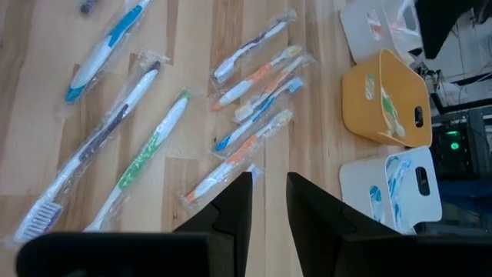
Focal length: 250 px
### Should a gripper that must stay clear of the white toothbrush @ <41, 216> avoid moving right from the blue-and-white toothbrush @ <294, 84>, as seen by the camera?
no

### Suppose the white toothbrush @ <41, 216> were carried across to the other side of the gripper. Would the gripper then be to the left of it, as the camera sees it?
yes

### If this were one lens of a stereo pair, which would show the larger disparity between left and right images: the blue-and-white toothbrush @ <294, 84> or the white toothbrush @ <41, 216>?
the white toothbrush

### To stretch a string straight from the camera to one object, which needs the shorter string, the white toothbrush @ <41, 216> or the blue-and-white toothbrush @ <294, 84>?
the white toothbrush

